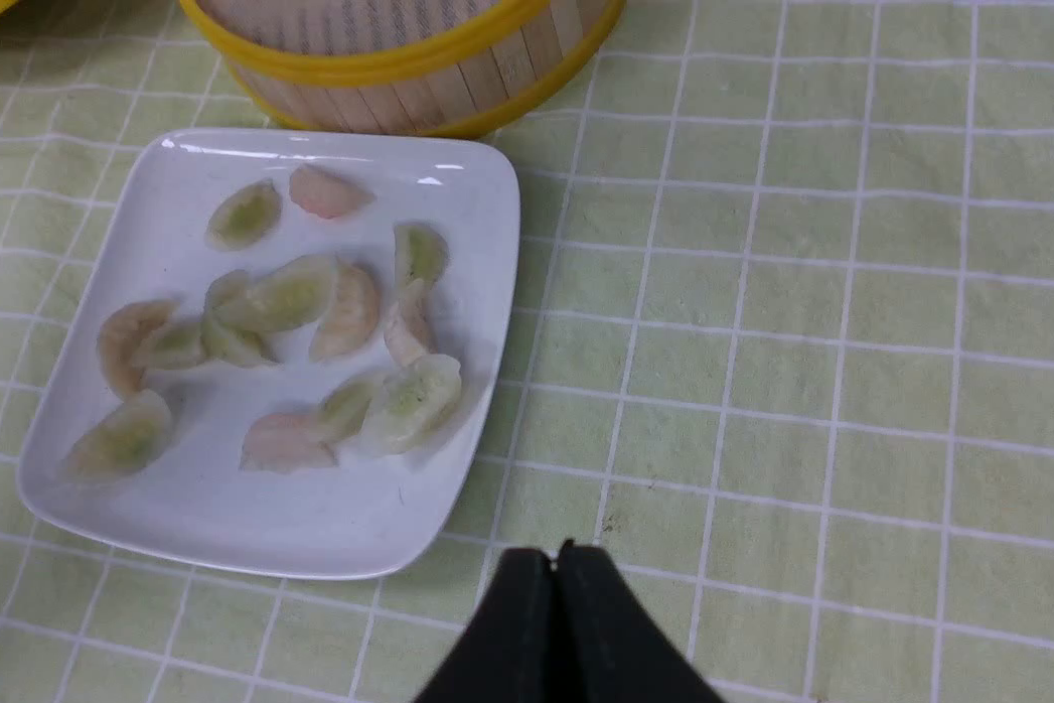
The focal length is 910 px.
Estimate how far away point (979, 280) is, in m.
0.417
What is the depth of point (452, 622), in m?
0.406
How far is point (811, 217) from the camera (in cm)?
44.8
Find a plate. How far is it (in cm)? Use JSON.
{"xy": [343, 522], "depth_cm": 43.1}
